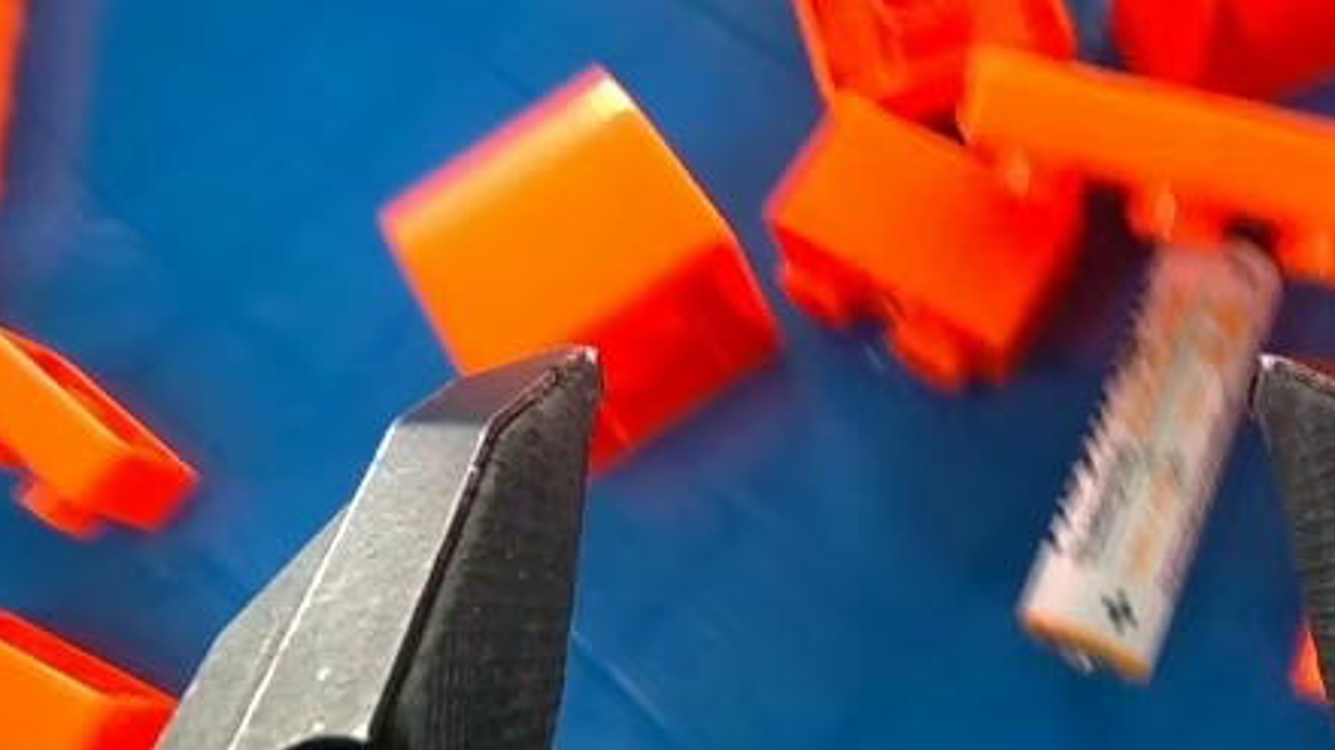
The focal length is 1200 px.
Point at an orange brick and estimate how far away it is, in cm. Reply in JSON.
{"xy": [568, 232], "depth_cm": 13.3}
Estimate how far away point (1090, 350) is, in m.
0.14
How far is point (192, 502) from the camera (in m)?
0.16
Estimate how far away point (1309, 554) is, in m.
0.10
